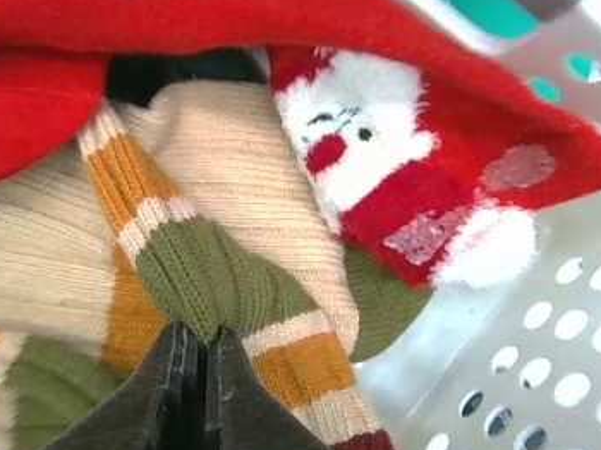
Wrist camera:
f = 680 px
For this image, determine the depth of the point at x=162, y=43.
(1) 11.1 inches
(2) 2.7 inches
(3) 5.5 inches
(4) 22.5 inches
(3)
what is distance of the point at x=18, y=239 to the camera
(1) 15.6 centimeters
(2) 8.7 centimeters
(1)
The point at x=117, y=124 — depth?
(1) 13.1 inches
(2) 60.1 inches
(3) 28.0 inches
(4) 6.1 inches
(4)
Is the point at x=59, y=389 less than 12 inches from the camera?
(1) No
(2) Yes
(2)
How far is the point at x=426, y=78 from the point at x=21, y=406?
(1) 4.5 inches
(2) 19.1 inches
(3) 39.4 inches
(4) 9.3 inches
(1)
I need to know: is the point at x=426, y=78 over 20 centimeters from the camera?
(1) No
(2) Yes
(1)
